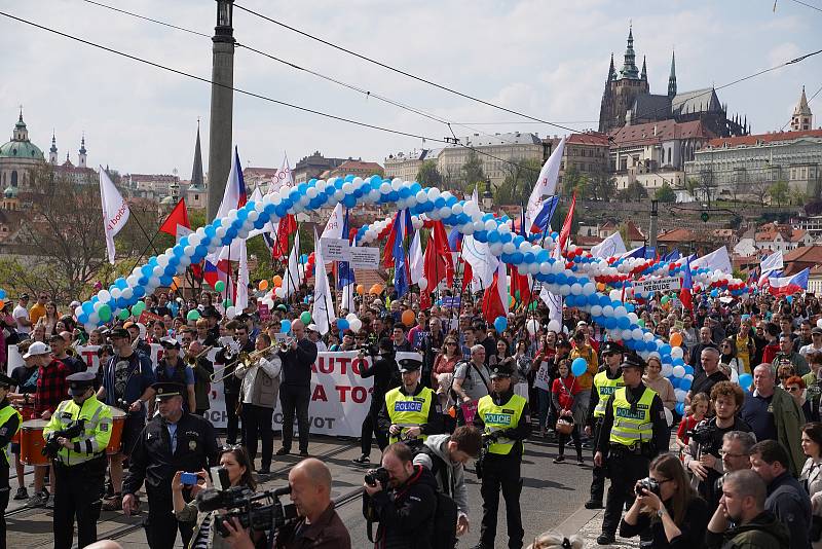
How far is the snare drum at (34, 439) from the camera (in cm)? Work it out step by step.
Edge pixels: (32, 419), (35, 465)
Actual span ≈ 40.2 cm
Span in pixels = √((35 − 32)² + (465 − 419)²) = 46 px
Focal length ≈ 1020 px
Depth = focal length × actual span / span in pixels = 1020 × 40.2 / 46 = 891.4 cm
